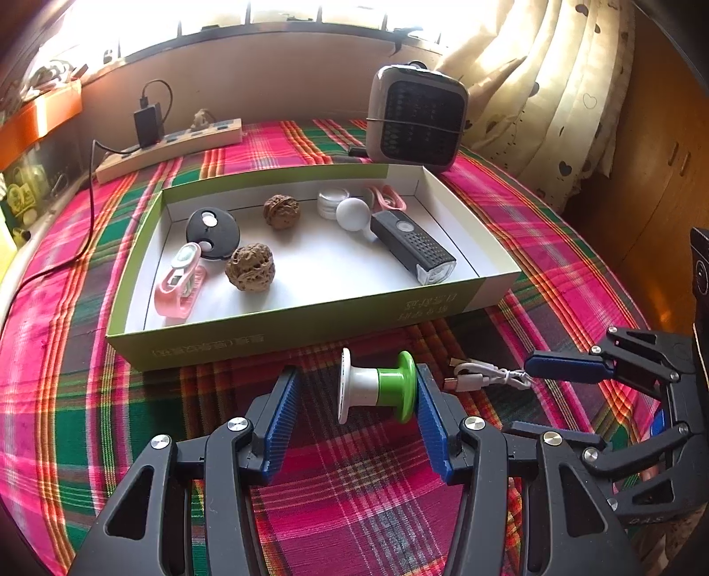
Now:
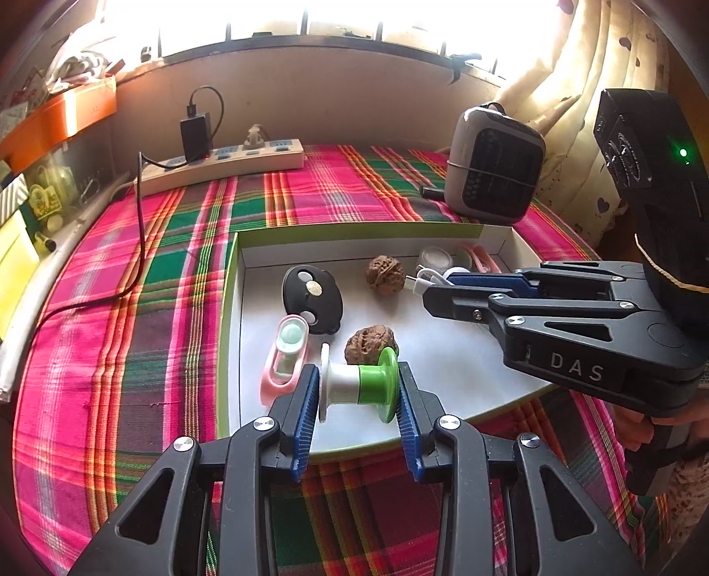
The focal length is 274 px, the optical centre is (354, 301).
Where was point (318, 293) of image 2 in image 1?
[213, 224]
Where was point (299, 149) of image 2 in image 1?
[238, 126]
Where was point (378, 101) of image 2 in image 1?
[319, 77]
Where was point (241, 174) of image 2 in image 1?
[186, 154]
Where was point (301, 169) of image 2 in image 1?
[239, 144]
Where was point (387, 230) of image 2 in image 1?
[289, 175]
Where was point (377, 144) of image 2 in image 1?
[320, 117]
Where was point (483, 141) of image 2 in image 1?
[395, 93]
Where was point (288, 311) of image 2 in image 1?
[188, 241]
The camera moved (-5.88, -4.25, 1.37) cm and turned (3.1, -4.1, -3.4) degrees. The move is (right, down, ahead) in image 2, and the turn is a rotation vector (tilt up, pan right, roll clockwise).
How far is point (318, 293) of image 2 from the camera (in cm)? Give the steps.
In image 1: (213, 224)
Lens distortion: too large to triangulate
Depth ≈ 15.4 cm
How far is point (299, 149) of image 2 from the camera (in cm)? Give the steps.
In image 1: (238, 126)
Lens distortion: too large to triangulate
Depth ≈ 33.0 cm
